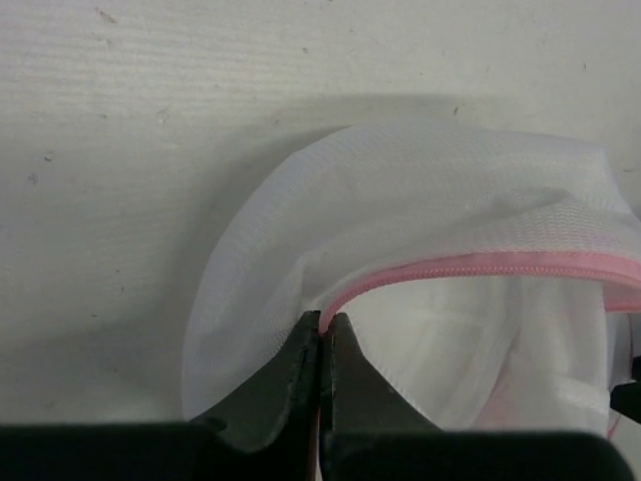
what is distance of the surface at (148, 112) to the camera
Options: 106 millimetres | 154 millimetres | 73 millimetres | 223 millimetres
154 millimetres

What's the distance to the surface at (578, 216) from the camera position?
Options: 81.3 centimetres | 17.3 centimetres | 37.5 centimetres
17.3 centimetres

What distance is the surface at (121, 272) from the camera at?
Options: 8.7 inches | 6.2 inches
6.2 inches

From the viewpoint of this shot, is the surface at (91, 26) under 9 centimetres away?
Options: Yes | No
No

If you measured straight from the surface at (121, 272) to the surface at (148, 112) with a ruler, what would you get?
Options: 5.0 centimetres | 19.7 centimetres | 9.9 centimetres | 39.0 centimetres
5.0 centimetres

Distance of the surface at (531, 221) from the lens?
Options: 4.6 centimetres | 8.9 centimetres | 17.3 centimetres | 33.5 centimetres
17.3 centimetres

